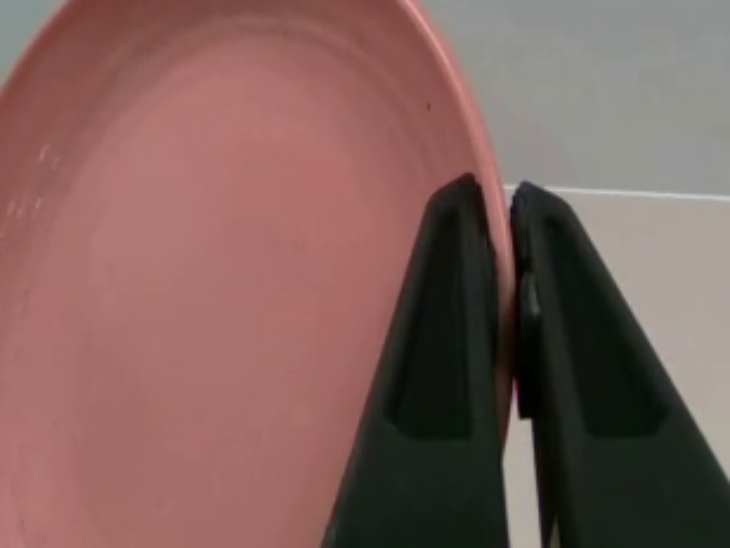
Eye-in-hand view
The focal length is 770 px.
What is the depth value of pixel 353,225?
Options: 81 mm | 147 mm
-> 147 mm
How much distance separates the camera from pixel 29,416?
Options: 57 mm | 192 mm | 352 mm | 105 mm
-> 192 mm
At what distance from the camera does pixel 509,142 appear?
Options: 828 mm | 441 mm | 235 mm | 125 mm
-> 828 mm
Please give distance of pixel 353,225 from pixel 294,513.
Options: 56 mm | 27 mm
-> 56 mm
